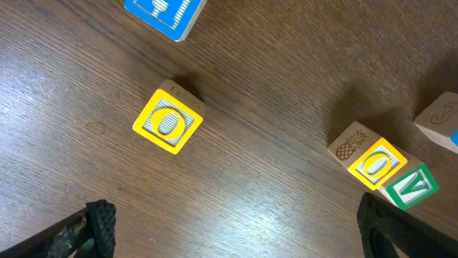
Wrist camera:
Input: If the photo were rotated 180 degrees, which side of the small cube @ (411, 185) would the block @ (169, 120) be on, left or right? Format: JSON
Output: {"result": "right"}
Input: Sweeping upward from the bottom border of the picture, would the block @ (169, 120) be reached before the small cube @ (411, 185)? Format: JSON
Output: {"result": "no"}
Input: If this photo were flipped vertically, top to bottom, would the small cube @ (411, 185) be on the left or right side of the block @ (169, 120)? Format: JSON
Output: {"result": "right"}
